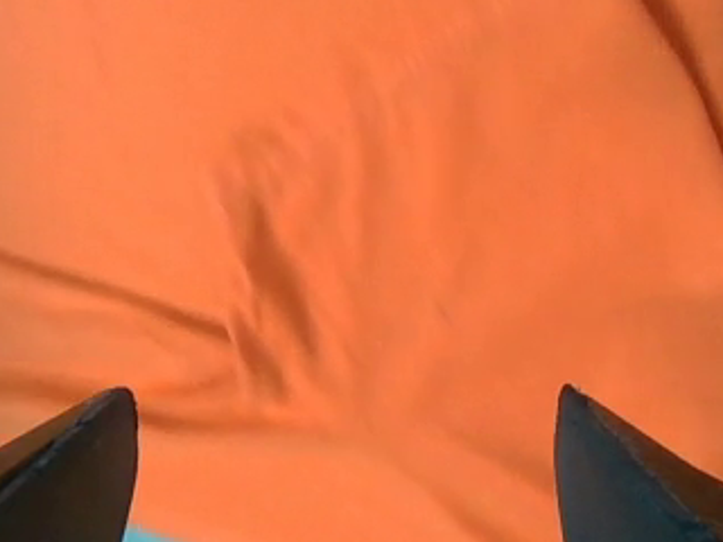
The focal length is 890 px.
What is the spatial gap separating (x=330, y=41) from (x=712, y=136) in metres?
0.117

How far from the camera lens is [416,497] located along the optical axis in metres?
0.293

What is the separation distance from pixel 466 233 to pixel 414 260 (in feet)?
0.066

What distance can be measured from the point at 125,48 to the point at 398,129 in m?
0.118

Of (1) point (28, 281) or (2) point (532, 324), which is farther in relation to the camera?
(1) point (28, 281)

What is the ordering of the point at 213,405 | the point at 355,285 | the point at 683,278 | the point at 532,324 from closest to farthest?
1. the point at 683,278
2. the point at 532,324
3. the point at 355,285
4. the point at 213,405

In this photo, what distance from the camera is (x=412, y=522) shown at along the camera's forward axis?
11.67 inches

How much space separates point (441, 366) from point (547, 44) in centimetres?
10.2

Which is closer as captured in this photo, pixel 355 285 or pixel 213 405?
pixel 355 285

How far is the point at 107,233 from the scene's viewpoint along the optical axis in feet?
1.153

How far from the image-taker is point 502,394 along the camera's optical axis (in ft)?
0.872

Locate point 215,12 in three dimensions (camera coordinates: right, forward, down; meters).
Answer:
(-0.048, 0.296, -0.085)

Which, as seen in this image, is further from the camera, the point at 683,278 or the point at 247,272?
the point at 247,272

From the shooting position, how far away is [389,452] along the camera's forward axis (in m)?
0.295

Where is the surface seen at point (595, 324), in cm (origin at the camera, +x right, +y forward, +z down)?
(6.4, 24.2, 1.5)

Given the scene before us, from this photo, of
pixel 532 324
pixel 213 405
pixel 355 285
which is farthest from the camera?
pixel 213 405

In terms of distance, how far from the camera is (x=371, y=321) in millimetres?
286

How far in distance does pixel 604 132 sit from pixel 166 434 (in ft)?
0.704

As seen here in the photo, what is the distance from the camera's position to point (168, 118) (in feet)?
1.045

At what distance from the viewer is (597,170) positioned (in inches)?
8.97

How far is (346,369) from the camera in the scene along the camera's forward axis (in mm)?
295

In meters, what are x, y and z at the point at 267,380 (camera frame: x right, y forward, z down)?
(-0.032, 0.305, 0.038)

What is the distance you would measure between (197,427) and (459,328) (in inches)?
4.96
